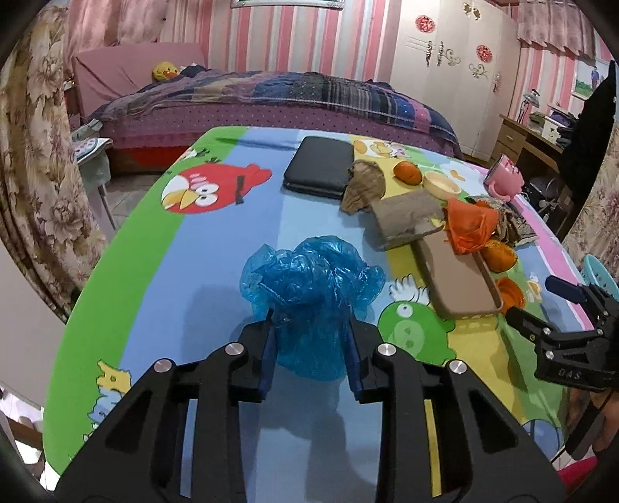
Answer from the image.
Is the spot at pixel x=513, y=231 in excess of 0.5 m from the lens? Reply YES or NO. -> NO
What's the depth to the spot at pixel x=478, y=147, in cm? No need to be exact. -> about 214 cm
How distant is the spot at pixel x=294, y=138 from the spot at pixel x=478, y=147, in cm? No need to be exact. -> about 287 cm
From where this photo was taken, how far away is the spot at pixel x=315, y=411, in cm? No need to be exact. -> about 11 cm
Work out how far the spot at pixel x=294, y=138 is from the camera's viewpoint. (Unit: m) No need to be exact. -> about 0.38 m
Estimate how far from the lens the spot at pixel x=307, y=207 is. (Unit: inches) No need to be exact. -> about 9 in
